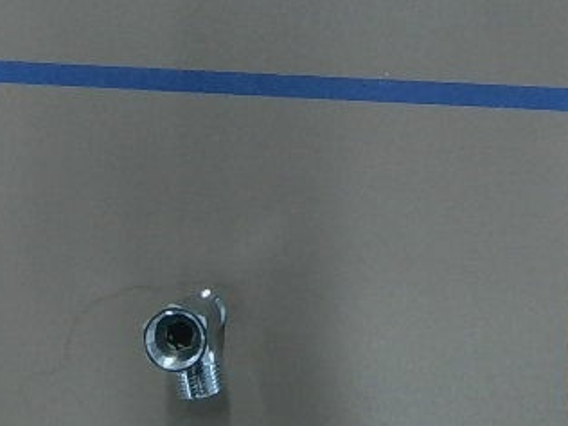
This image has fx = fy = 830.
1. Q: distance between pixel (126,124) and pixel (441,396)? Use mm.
Approx. 184 mm.
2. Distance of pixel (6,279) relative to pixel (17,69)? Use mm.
Approx. 95 mm.
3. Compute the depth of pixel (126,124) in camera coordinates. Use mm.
Approx. 373 mm.
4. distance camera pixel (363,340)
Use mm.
Approx. 369 mm.
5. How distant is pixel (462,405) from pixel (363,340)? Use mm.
Approx. 52 mm.
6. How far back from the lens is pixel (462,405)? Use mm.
Approx. 367 mm.
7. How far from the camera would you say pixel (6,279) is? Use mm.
Approx. 382 mm.
